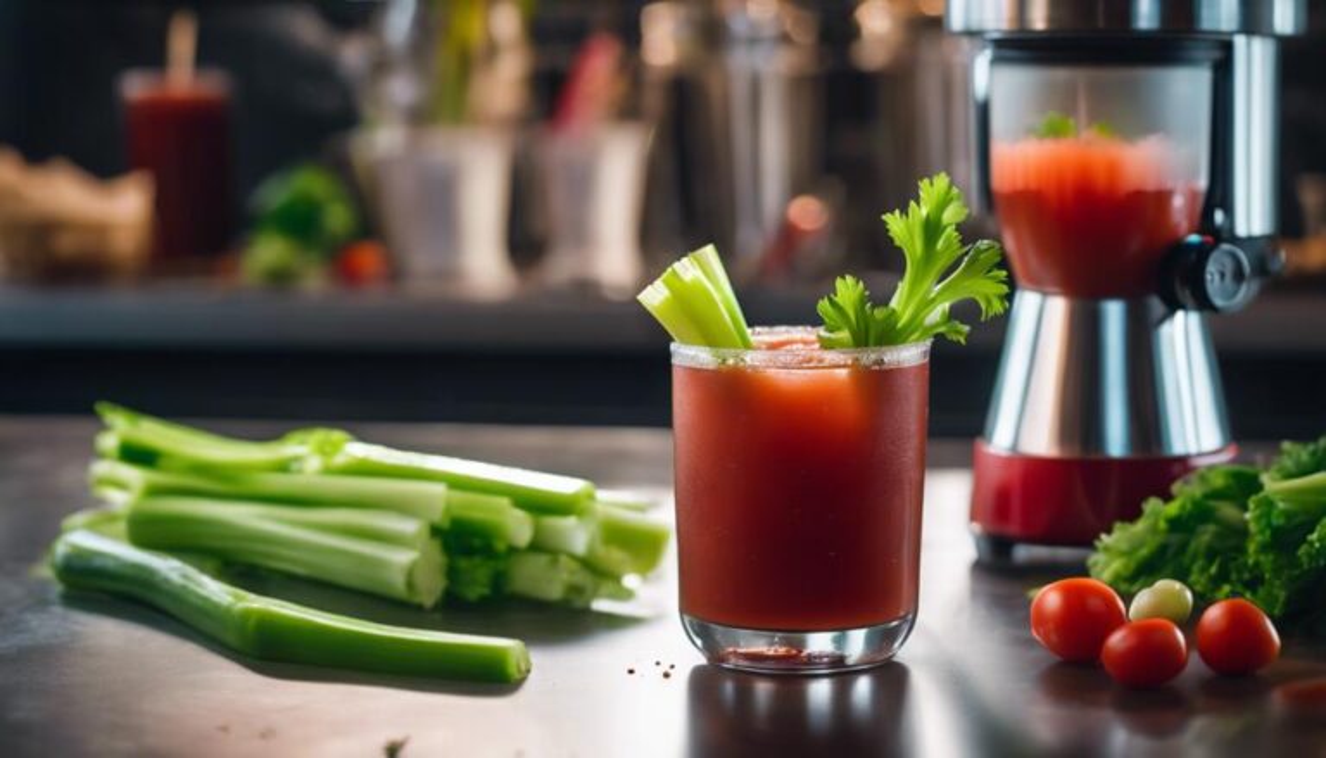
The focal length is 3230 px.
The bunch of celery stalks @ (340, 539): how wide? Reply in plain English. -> The bunch of celery stalks @ (340, 539) is approximately 7.6 cm in width.
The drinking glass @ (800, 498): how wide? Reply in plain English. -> The drinking glass @ (800, 498) is approximately 7.2 cm in width.
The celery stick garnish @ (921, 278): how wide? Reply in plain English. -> The celery stick garnish @ (921, 278) is approximately 5.4 cm in width.
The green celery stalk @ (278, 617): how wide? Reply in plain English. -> The green celery stalk @ (278, 617) is approximately 1.7 cm in width.
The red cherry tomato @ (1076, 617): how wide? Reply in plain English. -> The red cherry tomato @ (1076, 617) is approximately 2.6 cm in width.
